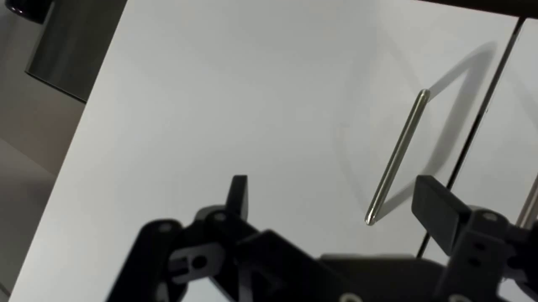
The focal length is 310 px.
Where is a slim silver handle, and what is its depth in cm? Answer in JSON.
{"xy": [423, 97], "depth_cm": 24.0}
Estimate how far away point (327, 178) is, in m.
0.268
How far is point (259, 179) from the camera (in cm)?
28.9
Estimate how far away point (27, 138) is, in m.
0.962
